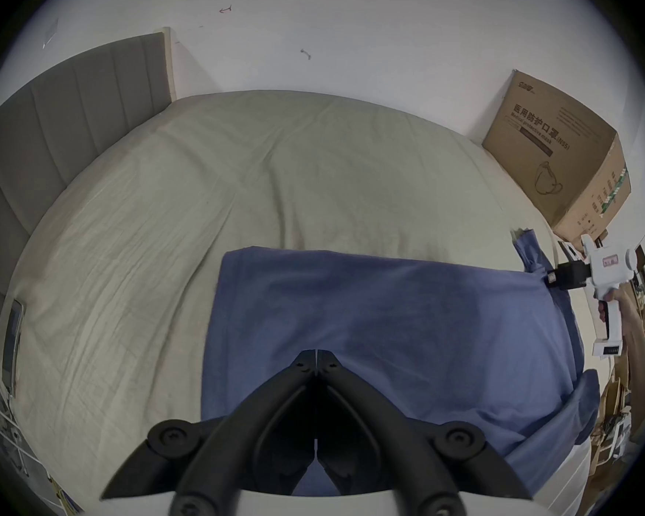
### For the point at (340, 136) and the point at (415, 317), how much farther from the camera is the first, in cm?
Just about 21.7 centimetres.

### i need the depth for the point at (229, 238)
Measure in cm.
Estimated at 20.0 centimetres.

### What depth does the camera see the point at (306, 248) at, in cm?
Around 20.8 centimetres.

### Depth reading at the point at (489, 199), in cm?
Roughly 37.0 centimetres from the viewpoint.

### Of the two, the point at (273, 85) and the point at (413, 374), which is closest to the camera?
The point at (413, 374).

